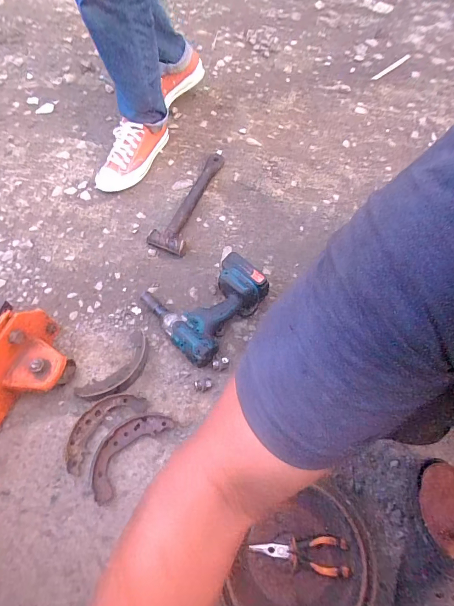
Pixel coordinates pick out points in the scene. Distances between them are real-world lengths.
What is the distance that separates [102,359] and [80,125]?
2.362 ft

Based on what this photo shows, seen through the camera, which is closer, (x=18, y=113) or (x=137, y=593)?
(x=137, y=593)

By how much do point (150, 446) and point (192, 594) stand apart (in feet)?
1.40

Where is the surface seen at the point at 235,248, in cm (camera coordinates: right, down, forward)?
(2.1, -13.4, 85.8)

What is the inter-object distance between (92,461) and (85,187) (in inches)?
27.00

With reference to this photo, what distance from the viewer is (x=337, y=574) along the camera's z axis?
54.6cm

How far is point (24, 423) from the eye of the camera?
0.65 meters

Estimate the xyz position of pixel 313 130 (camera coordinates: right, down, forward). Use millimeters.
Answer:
(254, -511, 1026)

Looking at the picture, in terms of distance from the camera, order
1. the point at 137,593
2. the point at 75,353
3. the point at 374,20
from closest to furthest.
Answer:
1. the point at 137,593
2. the point at 75,353
3. the point at 374,20

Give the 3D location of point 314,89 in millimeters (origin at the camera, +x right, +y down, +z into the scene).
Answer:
(270, -660, 1077)

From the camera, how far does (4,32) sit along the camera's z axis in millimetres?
1157

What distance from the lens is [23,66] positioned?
3.657 feet

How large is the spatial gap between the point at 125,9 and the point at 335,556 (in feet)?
3.44

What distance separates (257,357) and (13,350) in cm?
51.7

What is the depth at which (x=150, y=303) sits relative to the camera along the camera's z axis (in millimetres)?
767

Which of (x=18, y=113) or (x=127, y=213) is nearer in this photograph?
(x=127, y=213)

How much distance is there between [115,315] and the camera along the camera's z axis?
77.9 cm

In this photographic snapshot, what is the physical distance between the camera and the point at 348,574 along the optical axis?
545 millimetres

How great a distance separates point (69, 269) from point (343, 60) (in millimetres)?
1097

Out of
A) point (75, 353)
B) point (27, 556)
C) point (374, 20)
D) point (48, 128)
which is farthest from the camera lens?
point (374, 20)

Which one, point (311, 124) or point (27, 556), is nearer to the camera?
point (27, 556)

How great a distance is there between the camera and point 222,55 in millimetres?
1180

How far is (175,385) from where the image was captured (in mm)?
699
